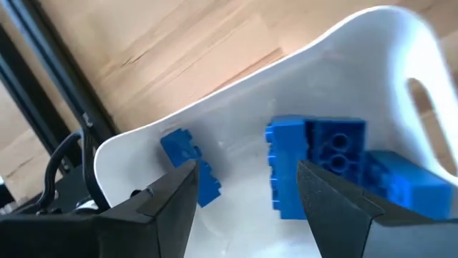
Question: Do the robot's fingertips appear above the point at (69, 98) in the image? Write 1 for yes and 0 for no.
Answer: 0

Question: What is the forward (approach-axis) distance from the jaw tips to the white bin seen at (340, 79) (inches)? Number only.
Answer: 3.3

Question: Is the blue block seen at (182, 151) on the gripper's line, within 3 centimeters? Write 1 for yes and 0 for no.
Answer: 0

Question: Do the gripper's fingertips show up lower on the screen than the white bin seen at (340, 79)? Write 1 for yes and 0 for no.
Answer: 1

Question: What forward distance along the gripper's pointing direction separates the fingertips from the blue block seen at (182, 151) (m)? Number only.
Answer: 0.074

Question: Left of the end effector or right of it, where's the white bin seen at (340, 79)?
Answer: right

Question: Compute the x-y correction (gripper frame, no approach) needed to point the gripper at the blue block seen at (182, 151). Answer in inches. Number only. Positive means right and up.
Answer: (-1.9, -0.9)

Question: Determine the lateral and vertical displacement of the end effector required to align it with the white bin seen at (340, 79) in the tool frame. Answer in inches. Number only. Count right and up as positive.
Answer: (2.9, 1.3)

